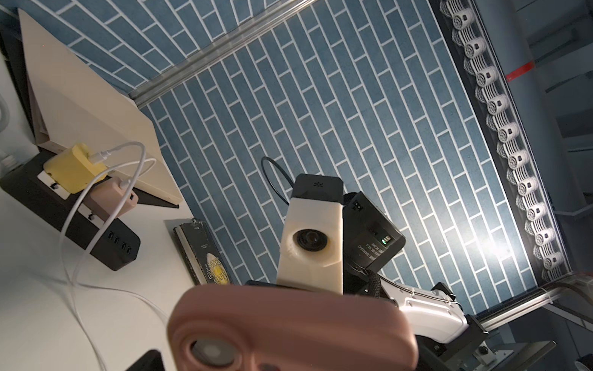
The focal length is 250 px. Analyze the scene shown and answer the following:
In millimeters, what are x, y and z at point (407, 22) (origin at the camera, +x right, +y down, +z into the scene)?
(309, -424, 764)

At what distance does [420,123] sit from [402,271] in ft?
1.356

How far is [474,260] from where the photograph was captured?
77.9 centimetres

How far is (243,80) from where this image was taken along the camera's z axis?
29.31 inches

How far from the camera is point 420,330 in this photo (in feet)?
1.136

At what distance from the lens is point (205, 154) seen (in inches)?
29.18

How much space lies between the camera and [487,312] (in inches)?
30.75

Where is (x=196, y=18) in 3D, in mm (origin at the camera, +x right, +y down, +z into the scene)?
(-236, -362, 616)

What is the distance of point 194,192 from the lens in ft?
2.426

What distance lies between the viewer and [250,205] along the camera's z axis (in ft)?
2.455

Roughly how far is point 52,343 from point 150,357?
26.3 cm

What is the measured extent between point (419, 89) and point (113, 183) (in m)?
0.781

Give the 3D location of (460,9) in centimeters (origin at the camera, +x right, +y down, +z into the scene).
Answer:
(44.5, -44.6, 75.6)

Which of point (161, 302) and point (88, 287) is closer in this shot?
point (88, 287)

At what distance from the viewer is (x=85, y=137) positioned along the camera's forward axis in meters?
0.384

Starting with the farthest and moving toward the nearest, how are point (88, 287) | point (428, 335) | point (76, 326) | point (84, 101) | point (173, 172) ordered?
point (173, 172) → point (84, 101) → point (428, 335) → point (88, 287) → point (76, 326)

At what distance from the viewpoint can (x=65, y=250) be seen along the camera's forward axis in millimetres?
287

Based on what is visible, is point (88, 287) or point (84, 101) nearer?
point (88, 287)

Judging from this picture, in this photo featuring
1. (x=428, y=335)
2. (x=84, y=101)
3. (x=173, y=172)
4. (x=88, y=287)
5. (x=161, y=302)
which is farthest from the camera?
(x=173, y=172)

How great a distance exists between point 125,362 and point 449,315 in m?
0.432

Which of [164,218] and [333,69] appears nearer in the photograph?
[164,218]

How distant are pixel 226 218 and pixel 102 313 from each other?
1.506ft

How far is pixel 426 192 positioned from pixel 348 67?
1.337ft
